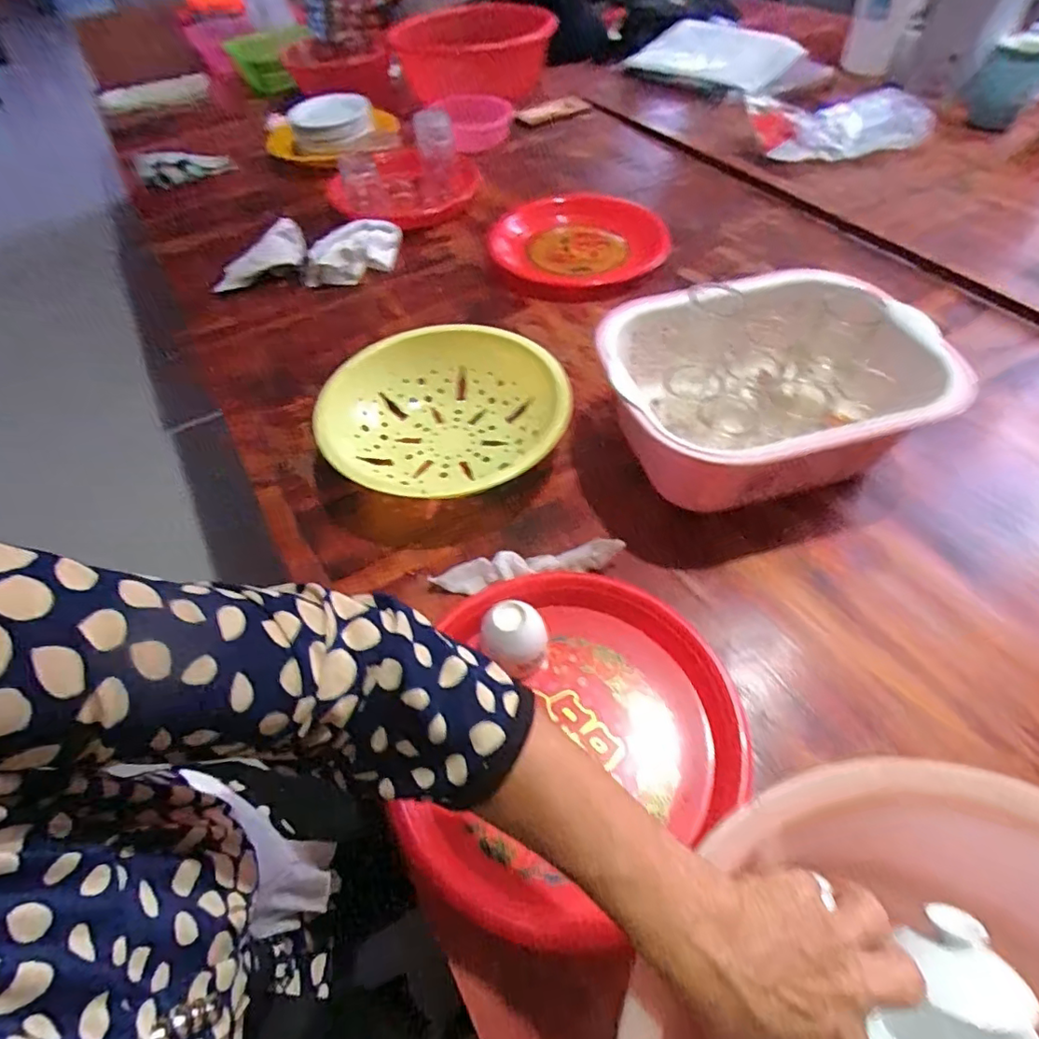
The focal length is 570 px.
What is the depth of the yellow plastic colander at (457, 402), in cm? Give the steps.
Edges: (312, 412), (573, 412)
Real size ≈ 28.3 cm
Size in the image = 573 - 312 = 261 px
Depth = focal length * real size / size in the image = 570 * 28.3 / 261 = 61.8 cm
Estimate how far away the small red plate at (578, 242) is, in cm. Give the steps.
Edges: (487, 242), (671, 242)
Real size ≈ 28.3 cm
Size in the image = 671 - 487 = 184 px
Depth = focal length * real size / size in the image = 570 * 28.3 / 184 = 87.7 cm
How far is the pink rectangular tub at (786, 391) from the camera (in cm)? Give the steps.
Edges: (625, 439), (961, 355)
Real size ≈ 34.2 cm
Size in the image = sqrt((961 - 625)^2 + (439 - 355)^2) = 346 px
Depth = focal length * real size / size in the image = 570 * 34.2 / 346 = 56.3 cm
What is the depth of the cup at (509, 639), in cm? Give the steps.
Edges: (514, 599), (514, 678)
Real size ≈ 6.3 cm
Size in the image = 678 - 599 = 79 px
Depth = focal length * real size / size in the image = 570 * 6.3 / 79 = 45.5 cm
